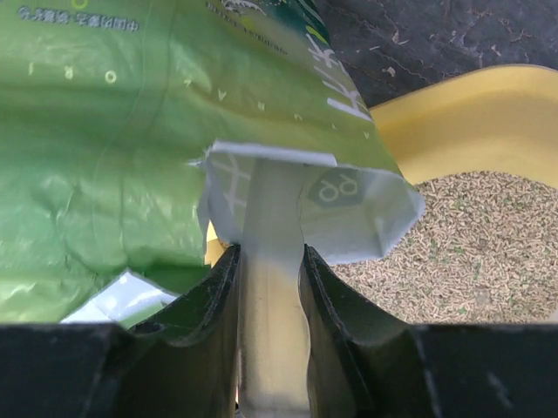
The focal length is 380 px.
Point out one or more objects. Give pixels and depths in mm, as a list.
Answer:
- bag (50,131): 115 mm
- translucent scoop (268,305): 122 mm
- box (512,114): 188 mm

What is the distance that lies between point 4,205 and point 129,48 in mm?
62

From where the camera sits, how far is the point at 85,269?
0.113m

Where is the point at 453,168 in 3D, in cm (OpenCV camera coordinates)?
(8.7, -2.0, 18.6)

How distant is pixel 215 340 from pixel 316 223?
0.084 meters

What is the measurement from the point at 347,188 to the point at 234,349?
0.079 metres

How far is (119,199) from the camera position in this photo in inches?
4.38

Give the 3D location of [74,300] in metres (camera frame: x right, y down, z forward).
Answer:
(-0.063, 0.028, 0.114)

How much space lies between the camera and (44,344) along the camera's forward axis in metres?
0.033

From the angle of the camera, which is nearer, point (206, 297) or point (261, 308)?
point (206, 297)

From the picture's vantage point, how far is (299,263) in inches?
5.15

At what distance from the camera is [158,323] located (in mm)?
77

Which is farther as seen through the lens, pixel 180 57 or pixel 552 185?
pixel 552 185

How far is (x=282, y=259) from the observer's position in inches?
5.14

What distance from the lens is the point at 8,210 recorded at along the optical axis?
4.35 inches

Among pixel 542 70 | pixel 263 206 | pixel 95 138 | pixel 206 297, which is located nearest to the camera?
pixel 206 297

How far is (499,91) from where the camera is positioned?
210 mm

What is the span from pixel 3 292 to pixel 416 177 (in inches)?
7.03
